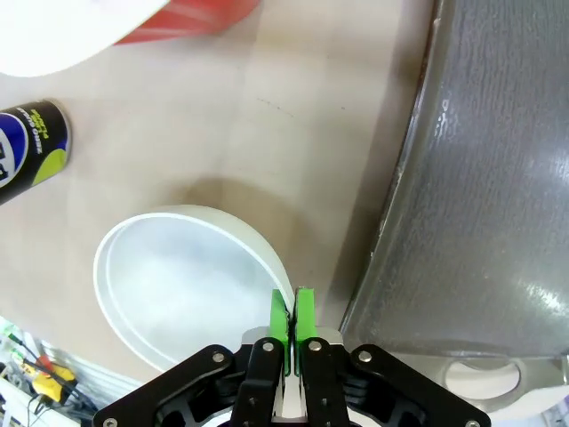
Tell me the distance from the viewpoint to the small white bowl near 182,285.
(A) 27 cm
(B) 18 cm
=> B
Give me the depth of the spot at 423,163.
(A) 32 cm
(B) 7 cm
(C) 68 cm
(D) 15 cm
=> D
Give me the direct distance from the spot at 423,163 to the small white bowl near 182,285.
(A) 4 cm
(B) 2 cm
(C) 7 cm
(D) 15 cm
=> D
